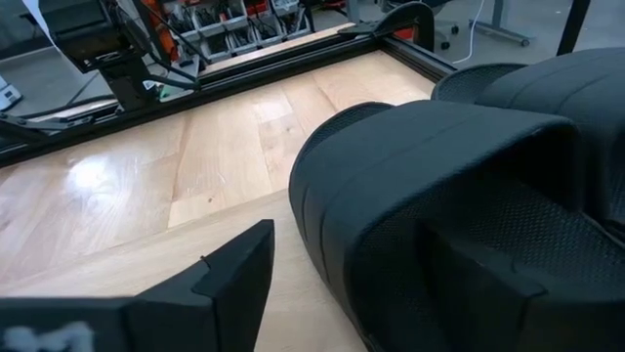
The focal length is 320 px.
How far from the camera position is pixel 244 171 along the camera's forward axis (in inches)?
12.11

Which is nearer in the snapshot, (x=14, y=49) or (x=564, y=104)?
(x=564, y=104)

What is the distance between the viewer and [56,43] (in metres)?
0.367

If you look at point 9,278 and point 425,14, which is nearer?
point 9,278

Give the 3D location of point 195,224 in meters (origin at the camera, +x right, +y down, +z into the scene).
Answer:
(-0.074, 0.028, 0.197)

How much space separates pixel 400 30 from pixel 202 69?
357mm

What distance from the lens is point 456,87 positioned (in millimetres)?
201

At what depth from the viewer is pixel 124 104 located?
1.447 ft

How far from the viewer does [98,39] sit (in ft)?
1.238

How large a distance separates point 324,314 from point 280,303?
0.072 feet

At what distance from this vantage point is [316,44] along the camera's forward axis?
0.502m

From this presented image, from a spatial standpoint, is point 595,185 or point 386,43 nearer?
point 595,185

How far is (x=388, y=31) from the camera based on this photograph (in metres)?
0.464

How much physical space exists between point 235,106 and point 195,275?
393mm

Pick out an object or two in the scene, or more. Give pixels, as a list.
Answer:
- black slide [440, 176]

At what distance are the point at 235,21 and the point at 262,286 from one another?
6.881 ft

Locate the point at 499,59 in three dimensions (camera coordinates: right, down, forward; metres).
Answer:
(1.356, -0.876, 2.274)

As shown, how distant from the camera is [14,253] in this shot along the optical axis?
0.927ft
